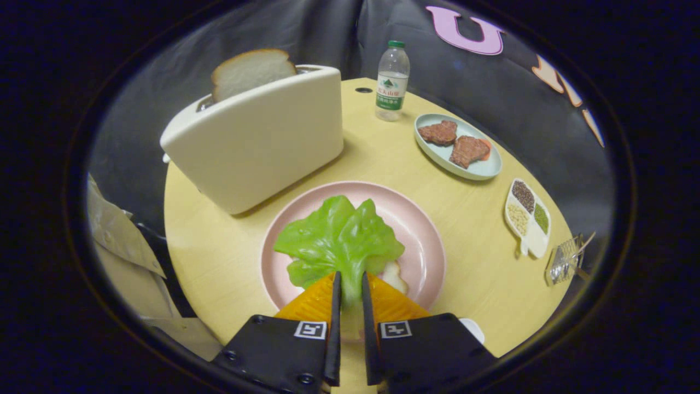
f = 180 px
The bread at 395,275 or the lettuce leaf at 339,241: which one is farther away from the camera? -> bread
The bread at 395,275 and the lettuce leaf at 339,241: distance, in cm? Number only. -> 7.9
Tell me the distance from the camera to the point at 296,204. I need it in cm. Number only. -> 19.9
